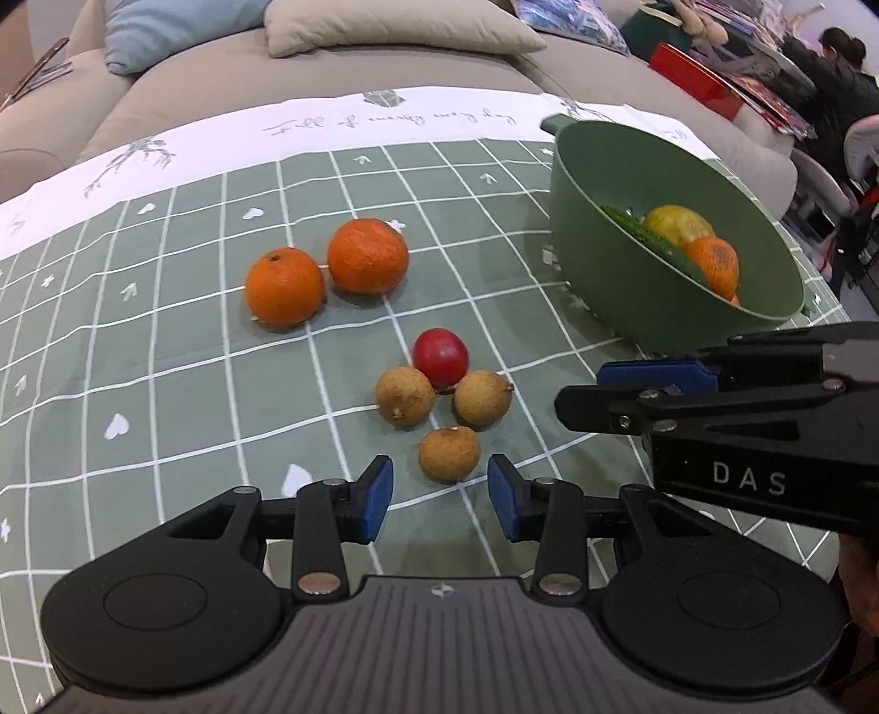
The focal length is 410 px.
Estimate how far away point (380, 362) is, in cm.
20.7
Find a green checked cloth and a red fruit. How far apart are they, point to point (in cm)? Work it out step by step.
Green checked cloth: at (165, 385), depth ~ 18.0 cm
Red fruit: at (441, 357), depth ~ 19.0 cm
Offset across the image ~ 14.6 cm
Depth offset = 19.0 - 18.0 = 1.0 cm
Straight-line distance = sqrt(offset across the image**2 + depth offset**2) = sqrt(14.6**2 + 1.0**2) = 14.6 cm
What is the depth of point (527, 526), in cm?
9.8
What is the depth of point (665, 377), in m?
0.152
